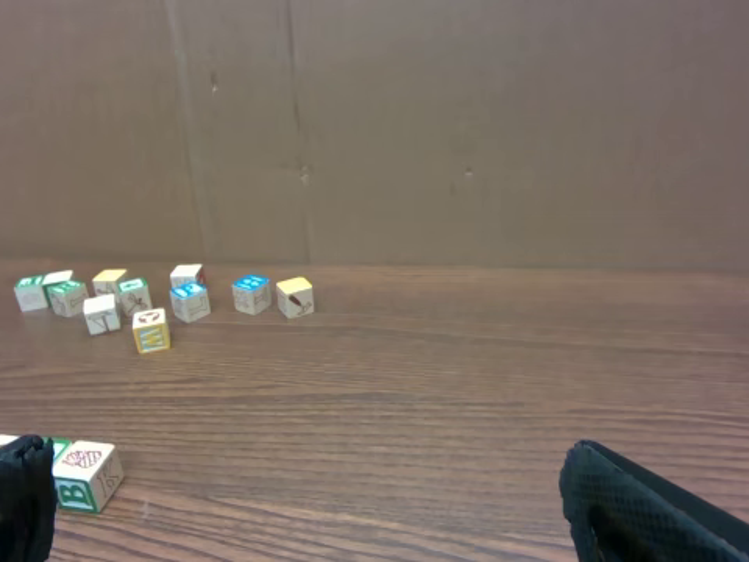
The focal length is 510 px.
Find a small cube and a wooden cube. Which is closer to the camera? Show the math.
Small cube: at (86, 469), depth ≈ 31.4 cm
Wooden cube: at (253, 295), depth ≈ 53.2 cm
Comparison: 31.4 < 53.2
Closer to the camera: small cube
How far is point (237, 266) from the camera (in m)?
0.676
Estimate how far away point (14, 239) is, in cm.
77.5
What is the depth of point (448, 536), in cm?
28.6
